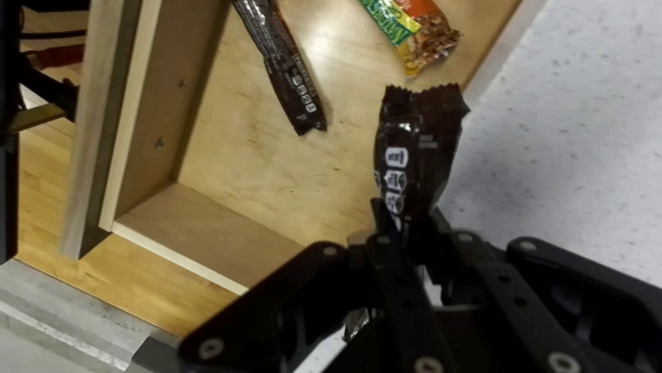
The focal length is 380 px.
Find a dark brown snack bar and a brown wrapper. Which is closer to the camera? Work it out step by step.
Dark brown snack bar: pixel (297, 94), depth ≈ 31.9 cm
Brown wrapper: pixel (419, 130), depth ≈ 12.6 cm
Depths: 12.6 < 31.9
Closer: brown wrapper
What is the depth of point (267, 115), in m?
0.361
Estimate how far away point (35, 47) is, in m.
0.412
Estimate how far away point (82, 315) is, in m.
1.677
